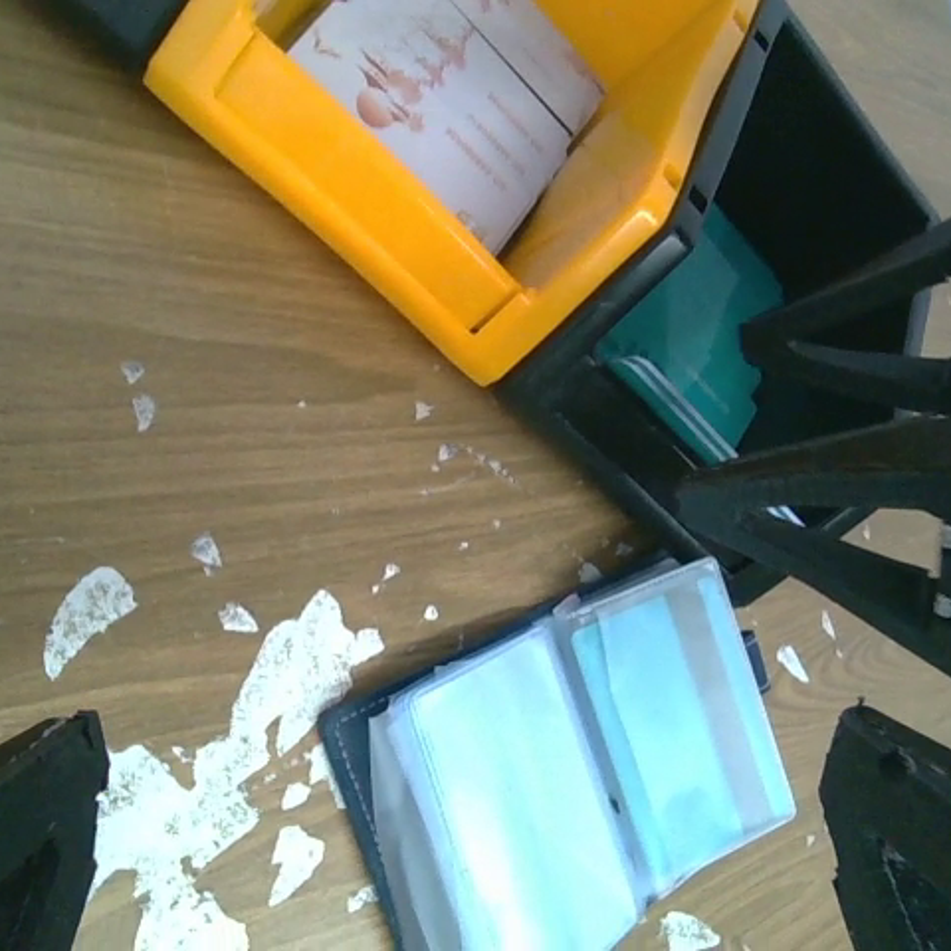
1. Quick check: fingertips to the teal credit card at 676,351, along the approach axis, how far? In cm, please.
21.9 cm
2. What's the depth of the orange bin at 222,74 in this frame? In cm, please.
18.6 cm
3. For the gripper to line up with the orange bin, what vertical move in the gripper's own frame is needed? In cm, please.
Up by 8.1 cm
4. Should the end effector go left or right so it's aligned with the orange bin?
Left
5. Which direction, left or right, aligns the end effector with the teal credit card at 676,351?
Right
